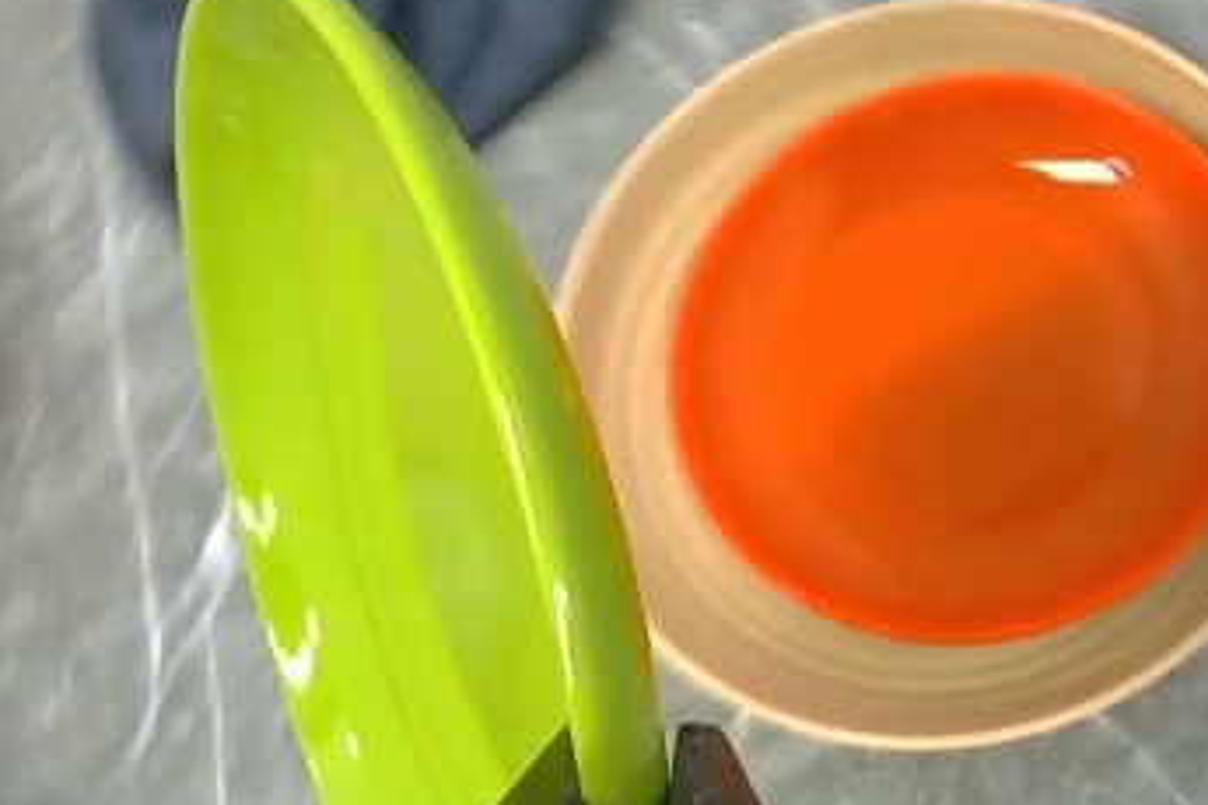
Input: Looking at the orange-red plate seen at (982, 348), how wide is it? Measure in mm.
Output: 150 mm
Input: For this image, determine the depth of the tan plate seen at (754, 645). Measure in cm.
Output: 35.7 cm
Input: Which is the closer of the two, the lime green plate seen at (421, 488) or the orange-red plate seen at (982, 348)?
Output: The lime green plate
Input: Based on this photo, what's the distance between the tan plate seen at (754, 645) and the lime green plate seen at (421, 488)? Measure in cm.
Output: 16.0 cm
